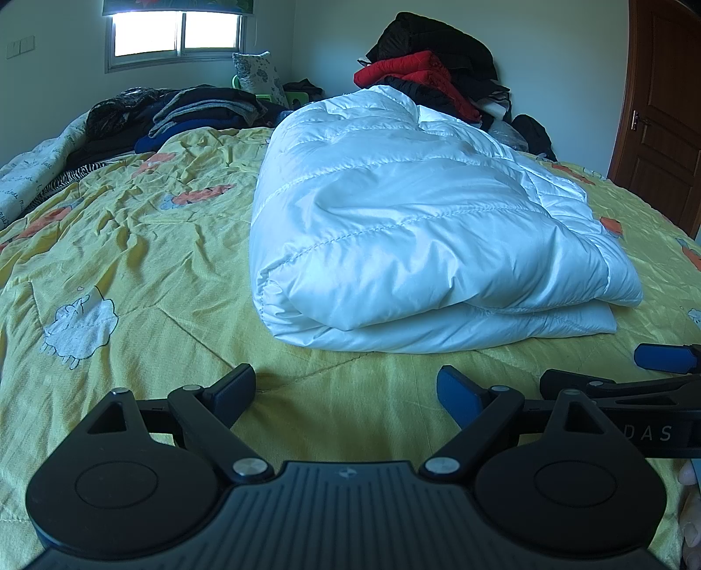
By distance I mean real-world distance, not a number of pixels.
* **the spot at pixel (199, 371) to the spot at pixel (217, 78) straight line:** 2601 millimetres.
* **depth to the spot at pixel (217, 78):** 1959 millimetres.
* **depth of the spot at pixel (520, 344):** 177 millimetres.
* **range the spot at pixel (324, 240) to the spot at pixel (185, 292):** 117 millimetres.
